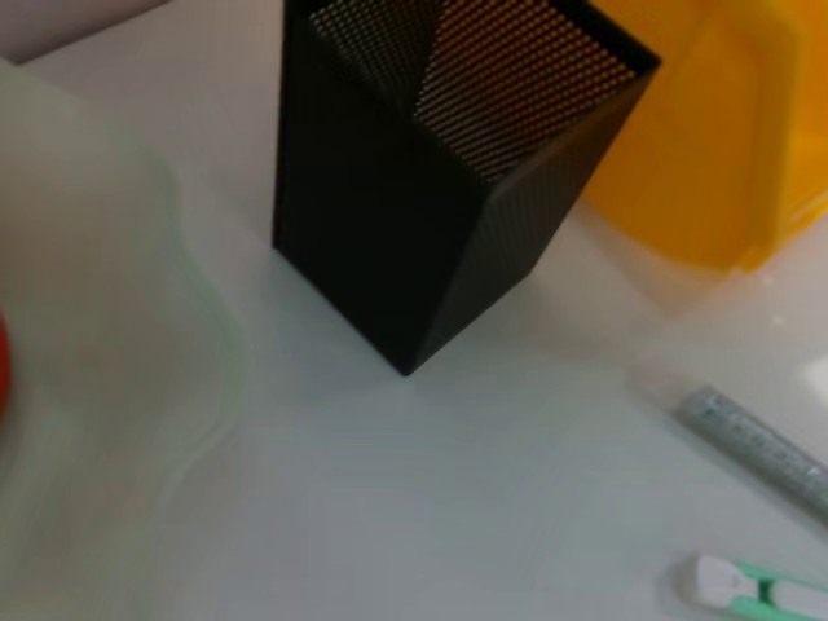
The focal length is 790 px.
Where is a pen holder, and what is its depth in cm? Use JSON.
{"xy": [449, 126], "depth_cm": 26.3}
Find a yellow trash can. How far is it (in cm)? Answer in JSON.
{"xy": [714, 174], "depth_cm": 25.8}
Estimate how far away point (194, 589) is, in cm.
22.6
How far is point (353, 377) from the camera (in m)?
0.27
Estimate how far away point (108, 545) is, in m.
0.23
